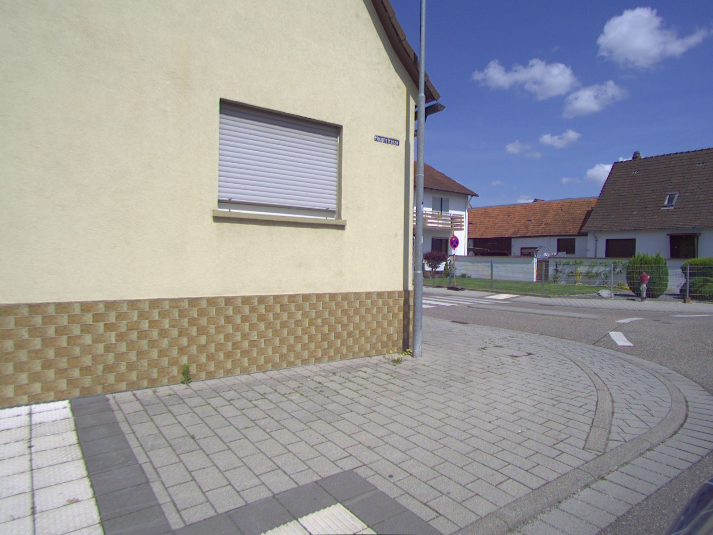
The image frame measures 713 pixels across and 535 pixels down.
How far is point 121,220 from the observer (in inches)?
183

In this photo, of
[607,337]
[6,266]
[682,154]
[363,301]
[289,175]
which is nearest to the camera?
[6,266]

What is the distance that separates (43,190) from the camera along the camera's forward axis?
4.28 meters

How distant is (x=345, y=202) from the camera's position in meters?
6.20

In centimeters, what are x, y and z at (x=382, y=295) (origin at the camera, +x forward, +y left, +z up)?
(649, -39, -40)

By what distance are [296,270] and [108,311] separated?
2.19 m

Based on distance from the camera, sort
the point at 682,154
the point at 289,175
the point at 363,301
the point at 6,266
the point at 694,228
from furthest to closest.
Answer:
the point at 682,154 → the point at 694,228 → the point at 363,301 → the point at 289,175 → the point at 6,266

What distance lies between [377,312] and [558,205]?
33.0 m

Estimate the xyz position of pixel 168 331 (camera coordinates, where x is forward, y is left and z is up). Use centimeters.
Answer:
(487, 205, -67)

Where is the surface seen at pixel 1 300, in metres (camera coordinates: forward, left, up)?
(4.12, 3.25, -0.29)

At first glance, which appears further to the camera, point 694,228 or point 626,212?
point 626,212

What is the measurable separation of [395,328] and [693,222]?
80.3 ft

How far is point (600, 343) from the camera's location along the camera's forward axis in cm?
814

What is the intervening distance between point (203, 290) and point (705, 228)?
89.6 feet

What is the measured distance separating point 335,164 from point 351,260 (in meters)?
1.32

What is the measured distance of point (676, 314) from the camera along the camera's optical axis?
39.7 ft

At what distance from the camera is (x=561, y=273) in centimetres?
2505

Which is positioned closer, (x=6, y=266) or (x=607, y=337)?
(x=6, y=266)

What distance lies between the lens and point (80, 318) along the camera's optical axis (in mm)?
4433

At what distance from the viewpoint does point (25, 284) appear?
13.8 ft

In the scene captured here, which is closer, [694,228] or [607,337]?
[607,337]

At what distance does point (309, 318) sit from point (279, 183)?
1.74 m

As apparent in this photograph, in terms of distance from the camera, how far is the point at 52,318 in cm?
429
